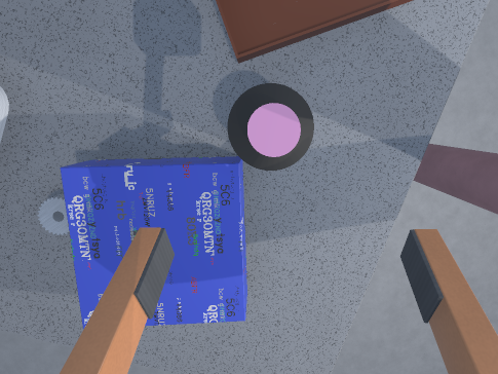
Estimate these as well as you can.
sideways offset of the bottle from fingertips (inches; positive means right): -0.3
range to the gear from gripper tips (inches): 11.5
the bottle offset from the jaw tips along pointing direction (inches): 3.0
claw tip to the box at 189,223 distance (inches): 7.3
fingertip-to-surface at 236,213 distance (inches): 6.7
